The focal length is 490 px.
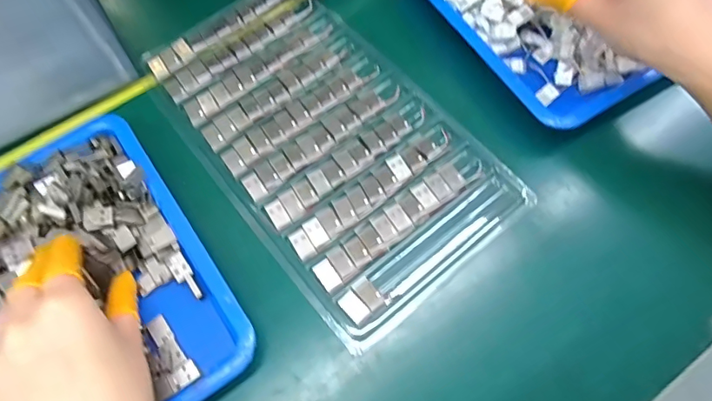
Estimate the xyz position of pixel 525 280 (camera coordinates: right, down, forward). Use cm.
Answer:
(11.0, 5.2, 32.5)

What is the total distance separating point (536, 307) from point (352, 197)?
13.9 centimetres

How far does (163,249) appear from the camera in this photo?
1.064 feet

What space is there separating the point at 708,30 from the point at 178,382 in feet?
1.216

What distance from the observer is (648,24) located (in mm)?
296

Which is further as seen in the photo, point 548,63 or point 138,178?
point 548,63

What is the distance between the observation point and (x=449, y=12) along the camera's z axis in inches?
15.16

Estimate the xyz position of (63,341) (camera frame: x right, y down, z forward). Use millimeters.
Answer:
(-143, 69, 236)

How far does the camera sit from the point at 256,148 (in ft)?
1.189

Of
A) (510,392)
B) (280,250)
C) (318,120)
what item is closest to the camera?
(510,392)

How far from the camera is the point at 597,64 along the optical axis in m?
0.378

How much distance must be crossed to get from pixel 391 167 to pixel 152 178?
0.167 metres

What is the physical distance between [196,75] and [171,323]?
19.6 cm

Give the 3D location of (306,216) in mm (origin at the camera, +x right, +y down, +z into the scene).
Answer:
(-35, 11, 341)

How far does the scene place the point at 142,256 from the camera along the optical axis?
0.323 metres

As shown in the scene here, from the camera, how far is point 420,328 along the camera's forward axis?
316mm

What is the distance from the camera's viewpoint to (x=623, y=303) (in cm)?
32.7

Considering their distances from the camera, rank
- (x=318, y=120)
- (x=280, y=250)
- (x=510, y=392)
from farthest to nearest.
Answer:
(x=318, y=120)
(x=280, y=250)
(x=510, y=392)

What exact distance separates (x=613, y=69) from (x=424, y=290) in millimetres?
223

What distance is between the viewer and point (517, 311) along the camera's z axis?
31.9cm

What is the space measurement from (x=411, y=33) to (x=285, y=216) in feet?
0.669

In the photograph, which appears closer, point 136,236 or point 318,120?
point 136,236

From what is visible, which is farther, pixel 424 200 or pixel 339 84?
pixel 339 84
